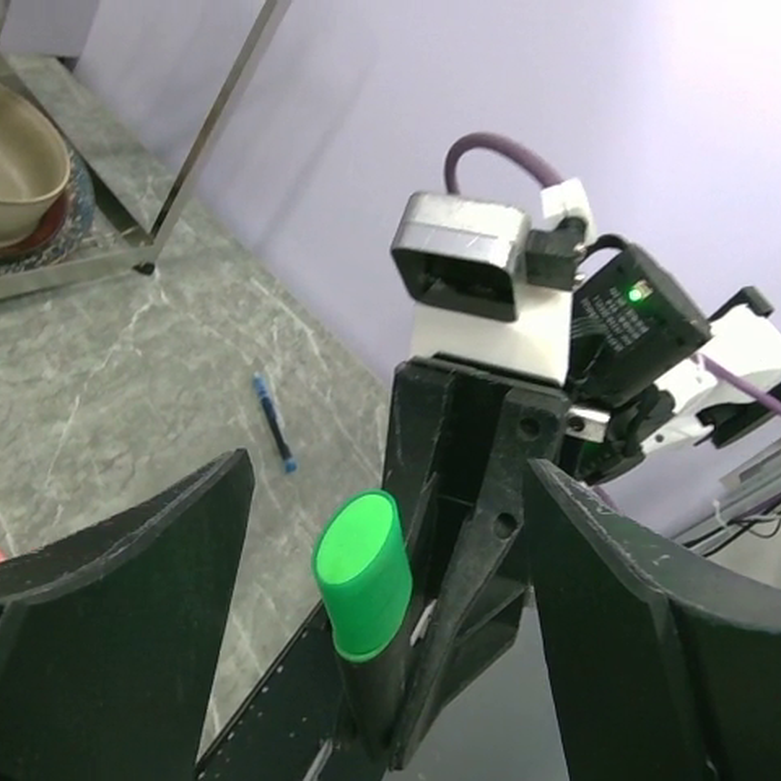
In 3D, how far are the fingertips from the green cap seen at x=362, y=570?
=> around 0.9in
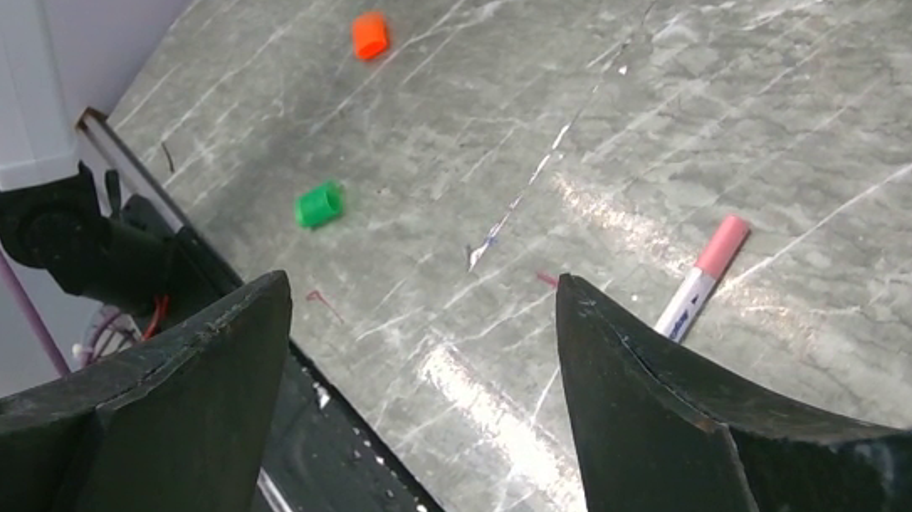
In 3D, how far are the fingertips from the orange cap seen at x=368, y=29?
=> around 15.4in
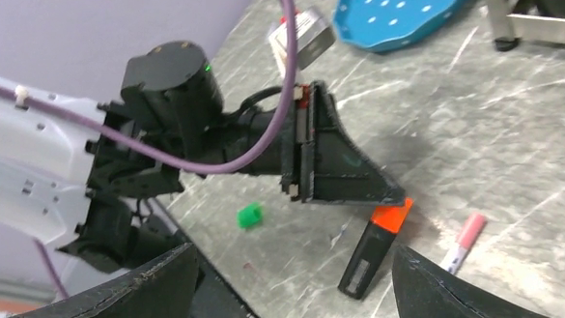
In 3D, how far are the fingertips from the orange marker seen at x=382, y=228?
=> around 8.1in
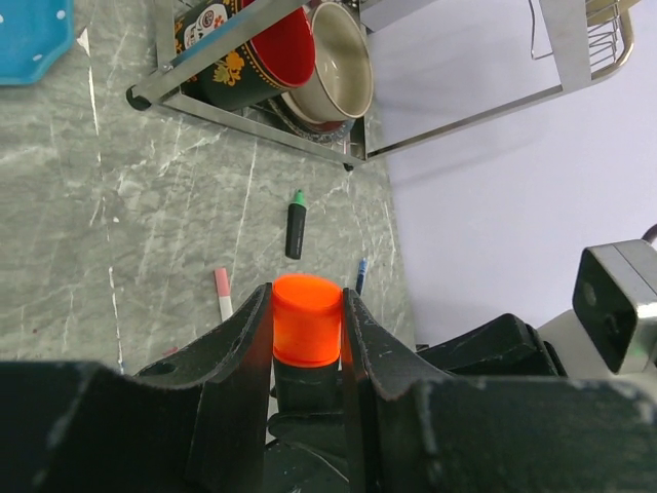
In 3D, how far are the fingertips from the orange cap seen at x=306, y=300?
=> around 0.2in
